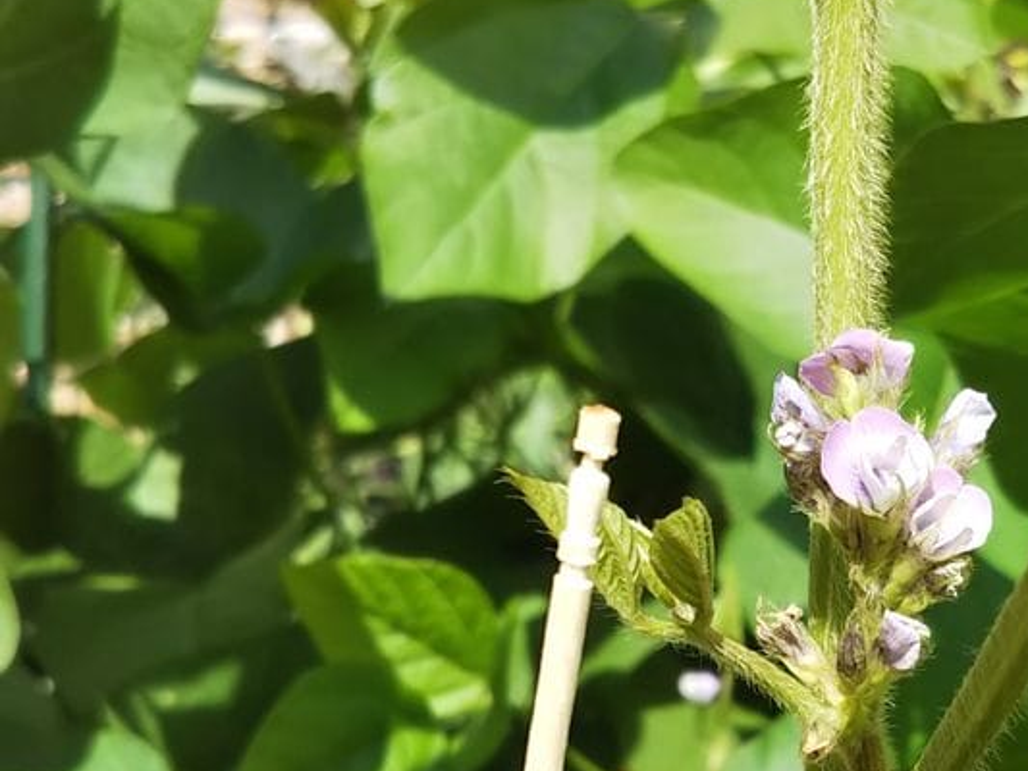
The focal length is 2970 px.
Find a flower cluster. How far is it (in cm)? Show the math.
Position in the image: (884, 490)
Endpoints: (853, 328), (917, 662)
Size in pixels = √((917 - 853)² + (662 - 328)²) = 340 px
True size ≈ 2.1 cm
Depth = focal length × true size / size in pixels = 2970 × 2.1 / 340 = 18.3 cm
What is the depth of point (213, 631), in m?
0.319
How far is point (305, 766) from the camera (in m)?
0.285
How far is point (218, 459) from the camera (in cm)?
34.7
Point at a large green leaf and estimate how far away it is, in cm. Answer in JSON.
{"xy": [508, 132], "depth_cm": 30.4}
